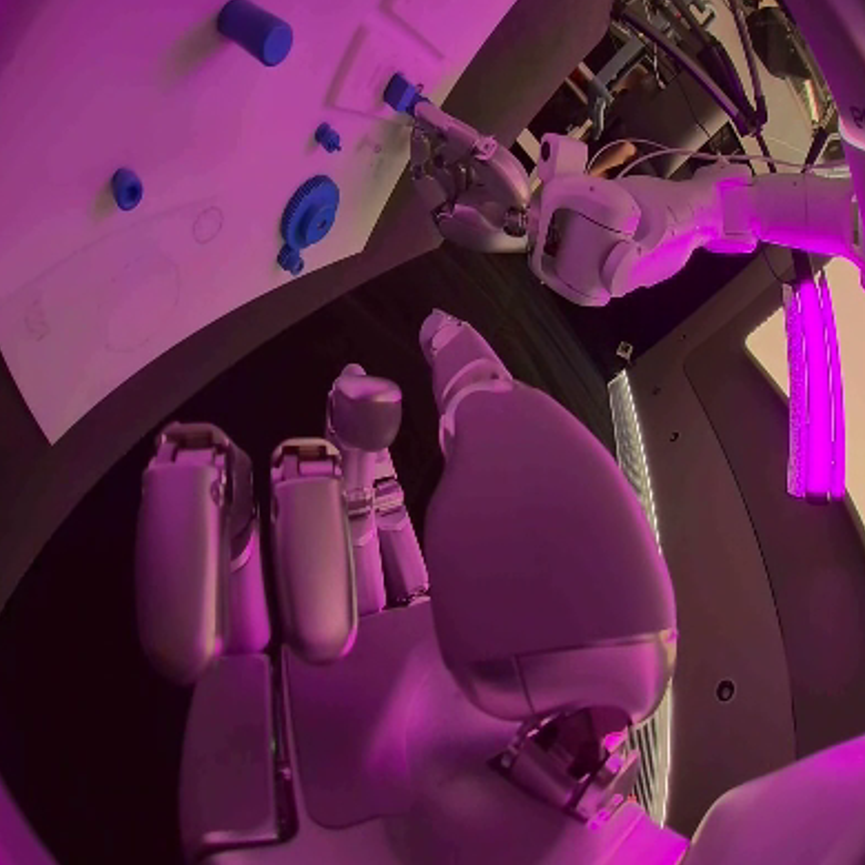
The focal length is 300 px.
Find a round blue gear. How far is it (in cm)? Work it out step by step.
Location: (309, 214)
Edges: (293, 248), (328, 178)
Apparent size = √((328 − 293)² + (248 − 178)²) = 78 px
Physical size ≈ 5.7 cm
Depth = focal length × physical size ÷ apparent size = 300 × 5.7 ÷ 78 = 21.9 cm
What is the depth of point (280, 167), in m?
0.166
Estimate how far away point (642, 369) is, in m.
2.273
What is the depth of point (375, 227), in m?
0.379
